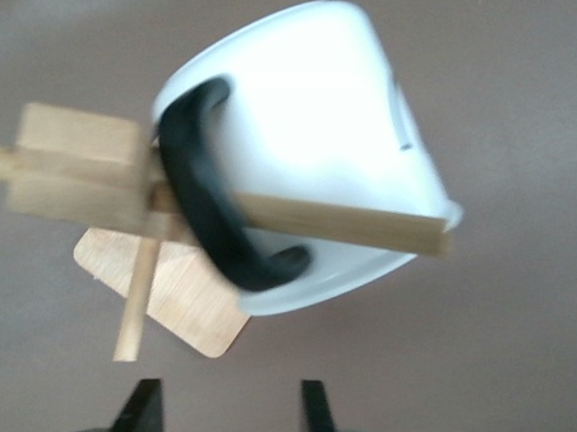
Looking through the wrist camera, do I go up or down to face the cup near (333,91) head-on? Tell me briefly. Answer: Move up in the image.
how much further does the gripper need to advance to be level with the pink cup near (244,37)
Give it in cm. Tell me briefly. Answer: I can't tell, because I don't see any pink cup.
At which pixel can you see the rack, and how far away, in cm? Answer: (77,162), 11.0 cm
